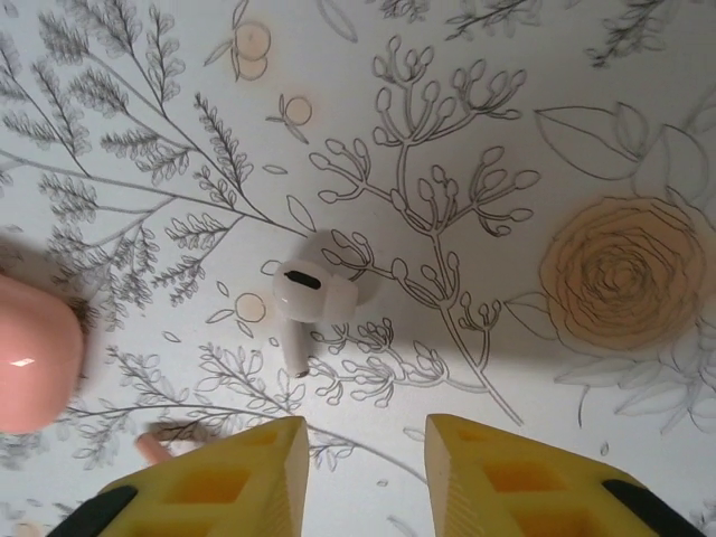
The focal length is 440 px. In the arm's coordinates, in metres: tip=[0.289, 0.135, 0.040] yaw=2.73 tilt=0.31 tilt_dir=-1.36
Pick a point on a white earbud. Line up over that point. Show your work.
White earbud: pixel (308, 293)
Going straight down, the gripper lands at: (384, 376)
Gap right in the picture ≈ -0.019 m
Gap up in the picture ≈ 0.026 m
Picture right, in the arm's axes = (cos(yaw), sin(yaw)) = (cos(2.73), sin(2.73)) = (-0.916, 0.400)
Picture up, in the arm's axes = (-sin(yaw), cos(yaw)) = (-0.400, -0.916)
Move = gap right × picture right + gap up × picture up = -0.019 × (-0.916, 0.400) + 0.026 × (-0.400, -0.916) = (0.007, -0.031) m
Goal = tip + move = (0.289, 0.135) + (0.007, -0.031) = (0.296, 0.104) m
Distance to move = √(0.007² + (-0.031)²) = 0.032 m
Lined up before moving (within 0.02 m)? 0.032 ≥ 0.02, so no
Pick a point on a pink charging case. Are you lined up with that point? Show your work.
Pink charging case: pixel (34, 352)
Going straight down, the gripper lands at: (384, 376)
Gap right in the picture ≈ -0.093 m
Gap up in the picture ≈ 0.010 m
Picture right, in the arm's axes = (cos(yaw), sin(yaw)) = (cos(2.73), sin(2.73)) = (-0.916, 0.400)
Picture up, in the arm's axes = (-sin(yaw), cos(yaw)) = (-0.400, -0.916)
Move = gap right × picture right + gap up × picture up = -0.093 × (-0.916, 0.400) + 0.010 × (-0.400, -0.916) = (0.081, -0.046) m
Goal = tip + move = (0.289, 0.135) + (0.081, -0.046) = (0.370, 0.089) m
Distance to move = √(0.081² + (-0.046)²) = 0.093 m
Lined up (within 0.02 m)? 0.093 ≥ 0.02, so no
